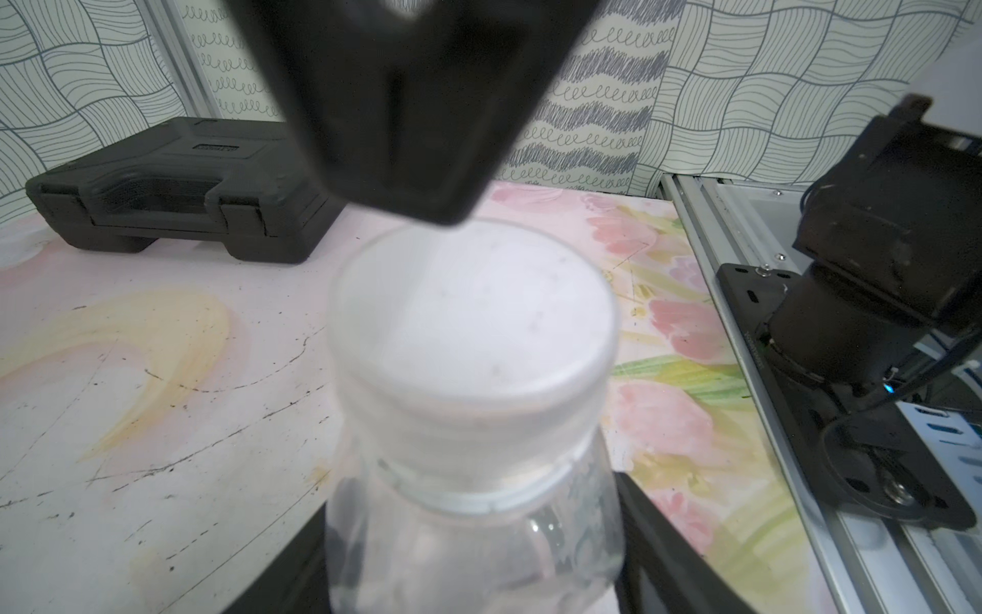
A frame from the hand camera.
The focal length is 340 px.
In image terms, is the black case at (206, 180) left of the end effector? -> yes
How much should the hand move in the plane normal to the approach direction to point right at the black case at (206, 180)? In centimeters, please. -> 25.5 cm to the left and 3.6 cm up
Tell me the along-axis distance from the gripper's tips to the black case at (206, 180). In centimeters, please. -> around 26.5 cm
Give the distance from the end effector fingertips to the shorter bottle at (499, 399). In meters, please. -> around 0.067 m
